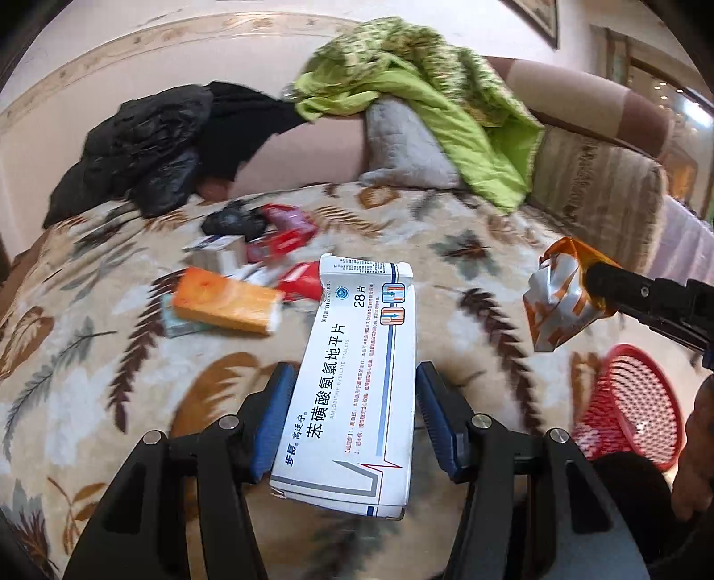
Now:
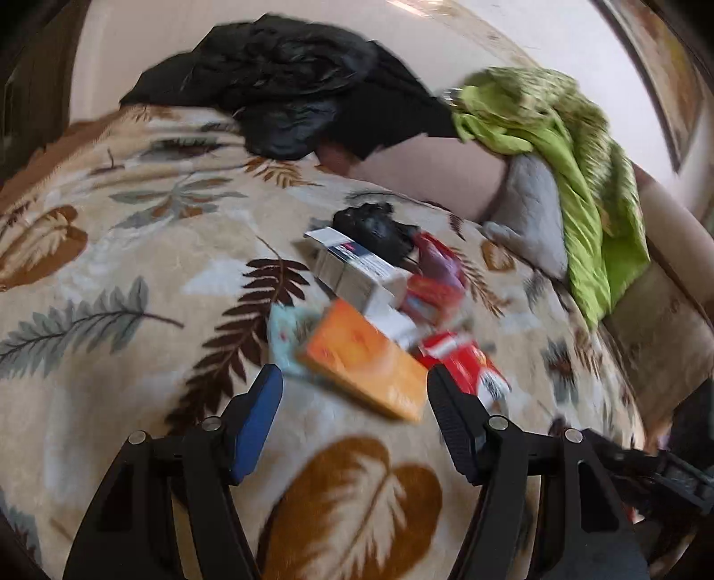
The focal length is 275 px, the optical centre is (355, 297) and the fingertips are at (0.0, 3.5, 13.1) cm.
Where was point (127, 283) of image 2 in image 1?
[80, 324]
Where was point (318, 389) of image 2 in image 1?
[205, 334]
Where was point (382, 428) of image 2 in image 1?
[254, 343]
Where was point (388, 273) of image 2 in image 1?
[229, 241]
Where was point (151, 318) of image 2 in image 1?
[97, 336]
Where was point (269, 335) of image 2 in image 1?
[163, 312]
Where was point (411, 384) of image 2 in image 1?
[257, 301]
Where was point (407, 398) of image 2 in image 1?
[253, 310]
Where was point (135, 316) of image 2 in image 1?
[89, 338]
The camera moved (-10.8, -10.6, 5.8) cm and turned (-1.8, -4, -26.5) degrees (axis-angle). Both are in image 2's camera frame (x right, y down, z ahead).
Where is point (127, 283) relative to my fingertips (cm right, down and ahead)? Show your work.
Same point in image 1: (80, 324)
Lens distortion: too large to triangulate
Depth ≈ 15.7 cm
Right of the camera ≈ -17.5 cm
Down from the camera ≈ -1.0 cm
From the fingertips = (right, down, depth) - fingertips = (-17.5, -1.0, 15.7) - (0.0, 3.5, 13.1) = (-17.5, -4.5, 2.6) cm
Between the fingers? no
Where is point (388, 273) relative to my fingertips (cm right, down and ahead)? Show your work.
Same point in image 1: (229, 241)
Lens distortion: too large to triangulate
Depth ≈ 23.5 cm
Right of the camera = (x - centre x) × depth / focal length = (388 - 355) × 23.5 / 275 = 2.8 cm
Down from the camera = (y - centre y) × depth / focal length = (273 - 297) × 23.5 / 275 = -2.1 cm
From the fingertips = (right, down, depth) - fingertips = (2.8, -2.1, 23.5) - (0.0, 3.5, 13.1) = (2.8, -5.6, 10.4) cm
Between the fingers? no
